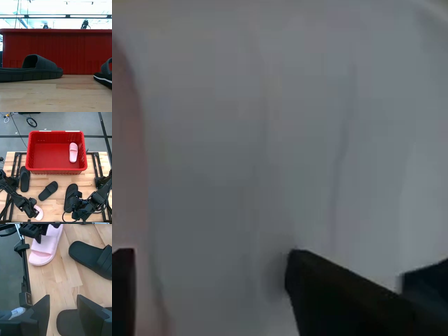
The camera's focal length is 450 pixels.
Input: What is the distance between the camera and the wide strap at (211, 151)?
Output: 97mm
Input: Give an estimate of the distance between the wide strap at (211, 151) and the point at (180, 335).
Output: 44mm
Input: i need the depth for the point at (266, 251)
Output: 110mm
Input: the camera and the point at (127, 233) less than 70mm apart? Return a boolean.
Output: false
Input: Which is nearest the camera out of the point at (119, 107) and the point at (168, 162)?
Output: the point at (168, 162)
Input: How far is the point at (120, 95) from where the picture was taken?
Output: 116mm
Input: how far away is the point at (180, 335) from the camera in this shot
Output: 102mm
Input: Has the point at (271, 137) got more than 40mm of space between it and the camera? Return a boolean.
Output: true
